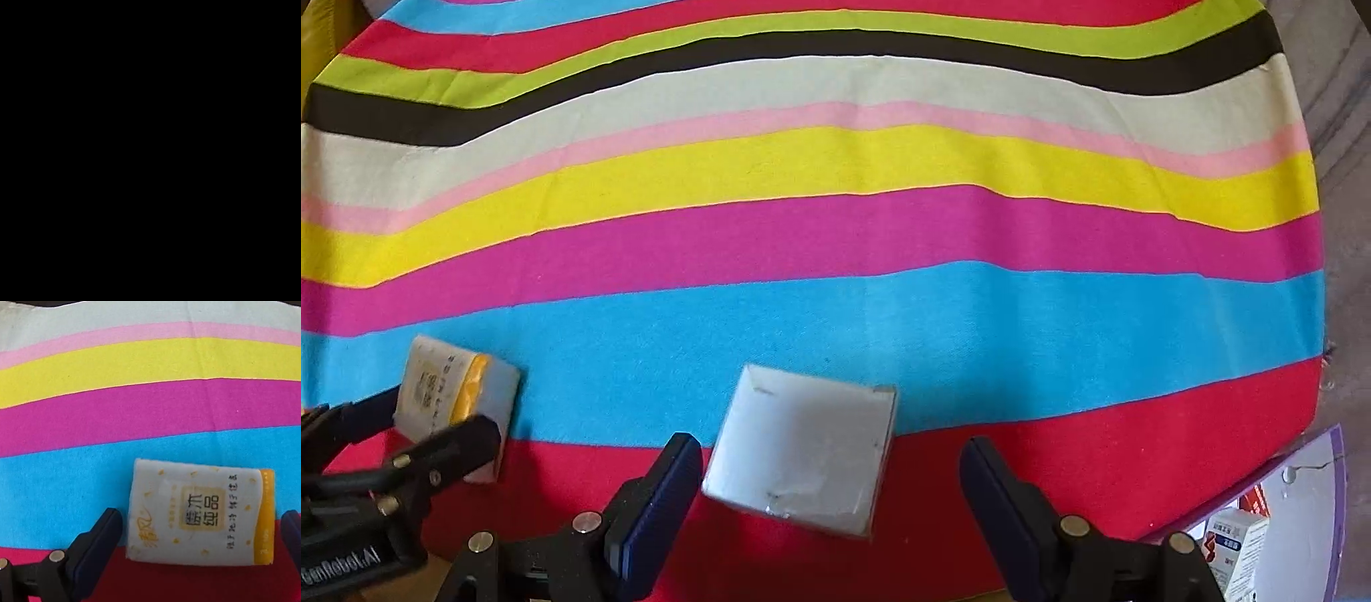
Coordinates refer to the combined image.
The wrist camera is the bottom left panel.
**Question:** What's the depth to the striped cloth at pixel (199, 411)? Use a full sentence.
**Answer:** From where the picture was taken, the striped cloth at pixel (199, 411) is about 146 millimeters away.

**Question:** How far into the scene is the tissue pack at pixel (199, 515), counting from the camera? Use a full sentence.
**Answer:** The estimated depth of the tissue pack at pixel (199, 515) from the camera is 99 millimeters.

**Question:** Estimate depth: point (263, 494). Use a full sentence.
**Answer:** From the viewpoint of this photo, point (263, 494) is 98 millimeters away.

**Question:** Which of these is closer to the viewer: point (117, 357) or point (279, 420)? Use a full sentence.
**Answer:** Looking at point (117, 357) and point (279, 420), the camera sits closer to point (279, 420).

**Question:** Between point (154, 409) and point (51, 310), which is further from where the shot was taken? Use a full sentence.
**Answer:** Comparing point (51, 310) with point (154, 409), the object at greater depth is point (51, 310).

